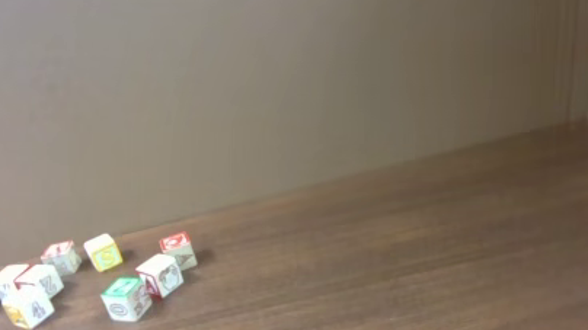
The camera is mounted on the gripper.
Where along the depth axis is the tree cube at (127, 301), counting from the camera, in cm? Depth: 42.9 cm.
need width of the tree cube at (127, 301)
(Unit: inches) I'd put it at 1.7 in.
